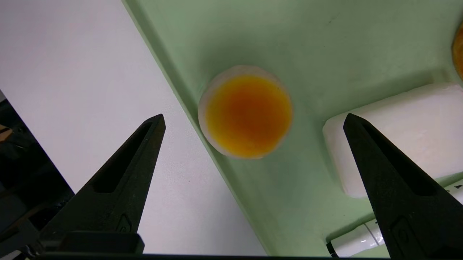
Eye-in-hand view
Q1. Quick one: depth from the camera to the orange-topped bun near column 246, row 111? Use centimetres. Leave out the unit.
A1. 14.9

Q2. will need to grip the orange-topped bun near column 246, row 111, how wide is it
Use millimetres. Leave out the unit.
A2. 61

